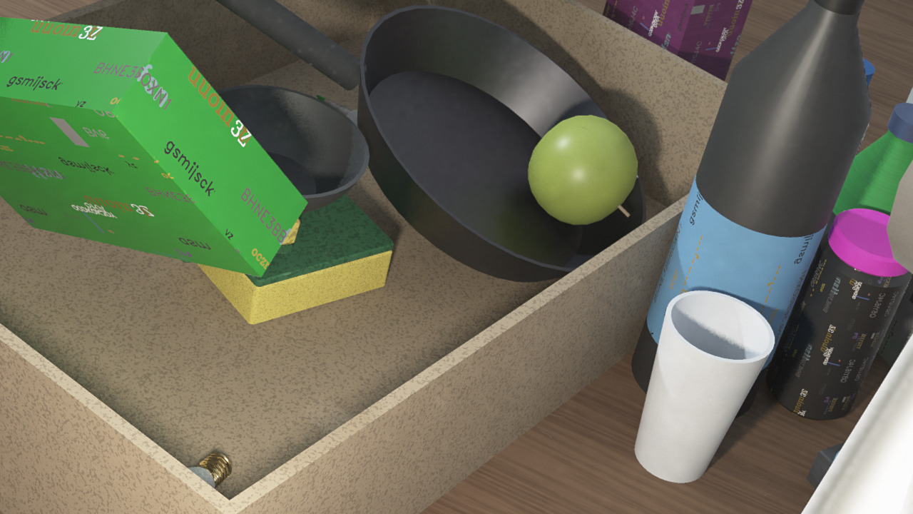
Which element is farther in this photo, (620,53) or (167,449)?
(620,53)

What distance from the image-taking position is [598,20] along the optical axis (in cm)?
129.9

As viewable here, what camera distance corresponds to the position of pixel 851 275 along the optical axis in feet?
3.544

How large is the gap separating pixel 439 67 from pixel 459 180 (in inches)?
4.35

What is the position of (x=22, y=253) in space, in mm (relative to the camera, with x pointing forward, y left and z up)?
(1118, 287, 3)

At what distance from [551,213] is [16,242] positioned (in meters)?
0.368

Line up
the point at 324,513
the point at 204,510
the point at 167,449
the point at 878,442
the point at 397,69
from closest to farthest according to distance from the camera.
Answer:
the point at 878,442 < the point at 204,510 < the point at 324,513 < the point at 167,449 < the point at 397,69

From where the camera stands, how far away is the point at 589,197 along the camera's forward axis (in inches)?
46.20

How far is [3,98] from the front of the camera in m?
0.908

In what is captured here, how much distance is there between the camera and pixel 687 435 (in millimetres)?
1045

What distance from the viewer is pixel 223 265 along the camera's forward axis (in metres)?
0.962

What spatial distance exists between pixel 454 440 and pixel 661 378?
0.459ft

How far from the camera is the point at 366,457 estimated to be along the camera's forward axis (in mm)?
899

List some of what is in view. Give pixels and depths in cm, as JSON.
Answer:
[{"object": "jar", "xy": [838, 318], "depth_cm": 109.8}, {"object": "box", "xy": [134, 148], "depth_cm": 87.7}]

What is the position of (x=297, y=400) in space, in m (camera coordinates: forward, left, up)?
(1.058, 0.099, -0.090)

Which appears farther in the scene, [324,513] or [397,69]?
[397,69]

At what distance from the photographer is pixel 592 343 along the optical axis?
43.23 inches

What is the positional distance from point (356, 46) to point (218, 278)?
0.365 metres
